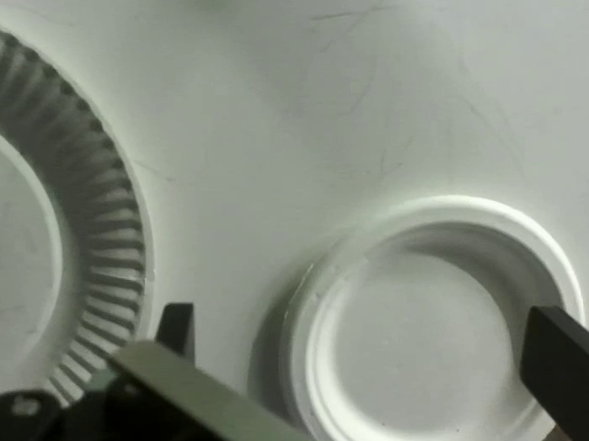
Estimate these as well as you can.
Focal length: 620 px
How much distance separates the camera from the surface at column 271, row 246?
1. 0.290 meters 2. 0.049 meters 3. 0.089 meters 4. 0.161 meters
1. 0.290 meters
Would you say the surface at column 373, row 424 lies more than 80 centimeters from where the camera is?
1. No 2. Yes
1. No
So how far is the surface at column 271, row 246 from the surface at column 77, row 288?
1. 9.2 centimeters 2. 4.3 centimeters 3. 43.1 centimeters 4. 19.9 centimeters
1. 9.2 centimeters
